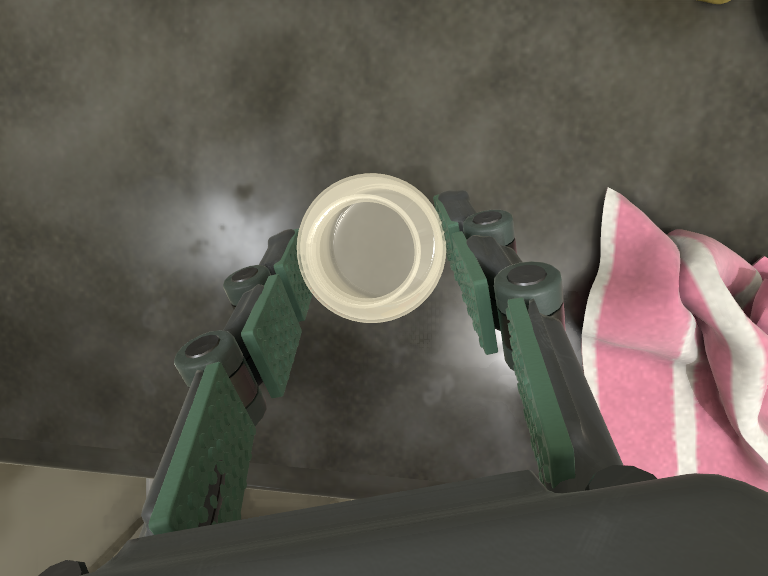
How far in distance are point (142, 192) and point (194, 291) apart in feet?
0.200

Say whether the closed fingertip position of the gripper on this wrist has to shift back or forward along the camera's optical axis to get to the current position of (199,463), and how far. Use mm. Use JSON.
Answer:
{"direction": "back", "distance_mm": 81}

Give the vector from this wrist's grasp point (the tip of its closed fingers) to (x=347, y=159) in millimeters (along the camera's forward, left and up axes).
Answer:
(70, 15, 57)

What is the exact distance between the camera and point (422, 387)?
0.827 feet

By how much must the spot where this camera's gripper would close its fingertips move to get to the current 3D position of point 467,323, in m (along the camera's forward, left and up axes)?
(0.076, -0.049, -0.029)

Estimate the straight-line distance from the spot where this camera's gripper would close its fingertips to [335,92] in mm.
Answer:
115

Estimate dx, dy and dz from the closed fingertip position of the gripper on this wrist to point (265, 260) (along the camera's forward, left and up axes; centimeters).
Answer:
(-0.7, 3.8, 0.0)

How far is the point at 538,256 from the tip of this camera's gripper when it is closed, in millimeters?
109

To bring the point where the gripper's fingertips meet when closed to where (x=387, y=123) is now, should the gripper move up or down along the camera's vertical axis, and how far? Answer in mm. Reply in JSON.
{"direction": "up", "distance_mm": 75}

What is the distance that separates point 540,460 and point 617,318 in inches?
6.27

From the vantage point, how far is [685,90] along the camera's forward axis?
224 millimetres

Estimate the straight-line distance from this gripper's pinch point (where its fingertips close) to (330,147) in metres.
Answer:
0.098

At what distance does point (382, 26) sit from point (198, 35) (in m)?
0.096

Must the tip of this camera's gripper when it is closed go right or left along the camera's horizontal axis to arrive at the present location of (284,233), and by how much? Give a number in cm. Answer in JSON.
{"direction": "left", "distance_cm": 3.5}

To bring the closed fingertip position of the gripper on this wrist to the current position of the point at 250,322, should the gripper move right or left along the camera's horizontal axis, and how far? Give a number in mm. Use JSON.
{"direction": "left", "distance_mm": 33}

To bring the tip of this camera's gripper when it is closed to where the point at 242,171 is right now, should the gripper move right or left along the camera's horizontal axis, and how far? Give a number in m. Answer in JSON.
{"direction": "left", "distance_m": 0.072}

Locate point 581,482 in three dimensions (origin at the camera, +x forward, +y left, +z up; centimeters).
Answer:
(7.0, -3.0, -3.0)

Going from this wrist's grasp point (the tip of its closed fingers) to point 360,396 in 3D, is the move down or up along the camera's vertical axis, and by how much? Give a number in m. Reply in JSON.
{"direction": "down", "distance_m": 0.071}

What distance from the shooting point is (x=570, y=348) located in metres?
0.098

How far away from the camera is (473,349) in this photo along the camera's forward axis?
0.811 ft
